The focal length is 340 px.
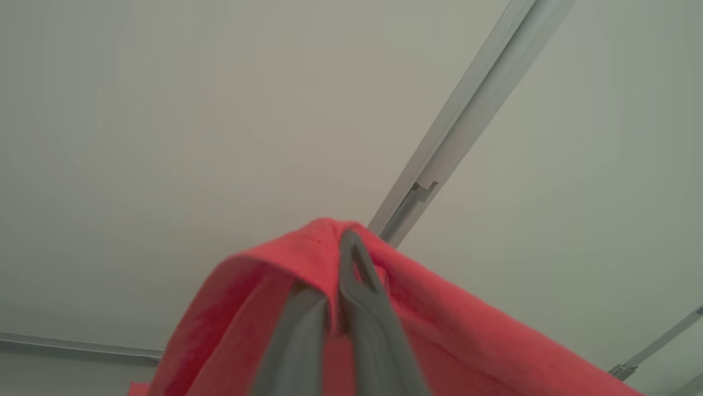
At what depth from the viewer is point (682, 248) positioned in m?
0.701

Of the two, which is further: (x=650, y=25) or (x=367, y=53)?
(x=650, y=25)

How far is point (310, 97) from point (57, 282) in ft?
1.250

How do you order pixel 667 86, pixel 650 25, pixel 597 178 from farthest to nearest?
pixel 597 178 > pixel 667 86 > pixel 650 25

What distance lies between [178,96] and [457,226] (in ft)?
1.338

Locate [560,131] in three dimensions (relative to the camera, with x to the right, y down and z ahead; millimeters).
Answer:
(281, -89, 461)

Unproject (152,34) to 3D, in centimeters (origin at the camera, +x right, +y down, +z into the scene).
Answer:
(-17.2, -14.1, 28.3)

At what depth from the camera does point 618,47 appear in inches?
16.08

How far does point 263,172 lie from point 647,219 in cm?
67.8

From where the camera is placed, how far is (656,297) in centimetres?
79.6

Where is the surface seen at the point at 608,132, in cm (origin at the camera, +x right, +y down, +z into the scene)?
(36.2, -9.2, 48.2)

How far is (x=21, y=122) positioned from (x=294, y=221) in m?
0.288

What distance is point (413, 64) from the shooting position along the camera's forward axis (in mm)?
357

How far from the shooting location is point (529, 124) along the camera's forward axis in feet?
1.459

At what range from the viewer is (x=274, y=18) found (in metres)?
0.300

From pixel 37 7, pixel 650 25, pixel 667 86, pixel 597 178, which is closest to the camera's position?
pixel 37 7

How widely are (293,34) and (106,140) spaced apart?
209 millimetres

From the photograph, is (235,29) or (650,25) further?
(650,25)

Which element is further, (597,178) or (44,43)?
(597,178)

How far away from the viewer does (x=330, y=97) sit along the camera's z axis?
1.164 ft

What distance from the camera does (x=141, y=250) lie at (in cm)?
40.1

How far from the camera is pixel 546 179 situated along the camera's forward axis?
1.662 ft

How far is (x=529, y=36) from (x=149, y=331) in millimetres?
622
